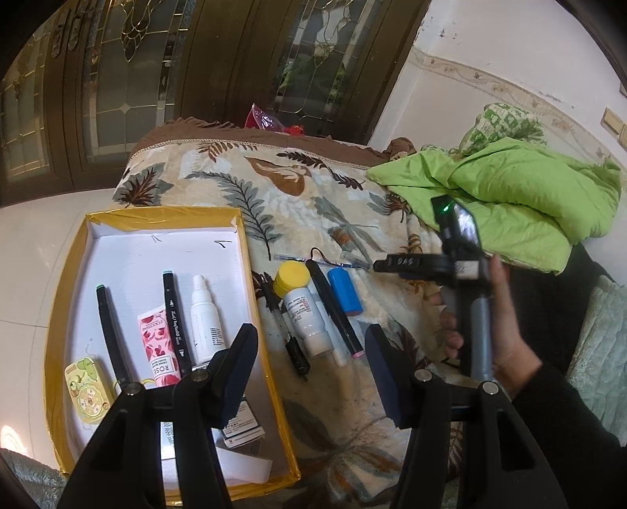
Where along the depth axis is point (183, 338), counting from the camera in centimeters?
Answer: Approx. 20.1 cm.
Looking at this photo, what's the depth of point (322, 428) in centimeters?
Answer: Approx. 20.0 cm.
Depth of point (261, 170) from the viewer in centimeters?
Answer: Approx. 44.6 cm.
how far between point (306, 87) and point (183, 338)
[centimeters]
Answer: Approx. 111.0 cm.
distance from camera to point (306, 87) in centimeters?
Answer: Approx. 88.3 cm.
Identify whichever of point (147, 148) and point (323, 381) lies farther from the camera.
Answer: Point (147, 148).
